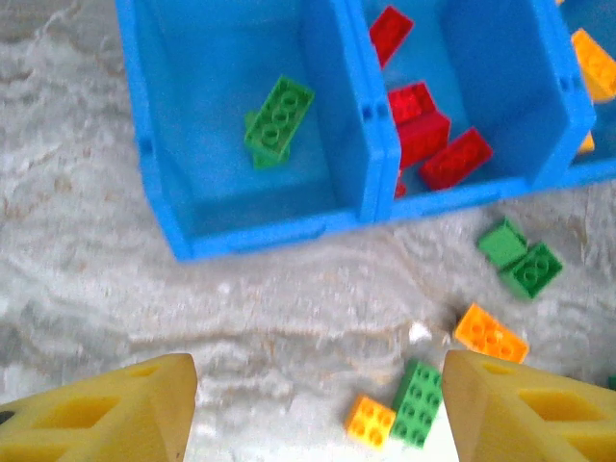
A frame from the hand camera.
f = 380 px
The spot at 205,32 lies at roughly 360 millimeters from the camera.
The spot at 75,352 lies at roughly 305 millimeters from the camera.
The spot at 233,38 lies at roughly 363 millimeters from the camera.
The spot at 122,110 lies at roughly 342 millimeters from the camera.
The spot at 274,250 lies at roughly 339 millimeters from the camera.
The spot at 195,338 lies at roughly 319 millimeters from the camera.
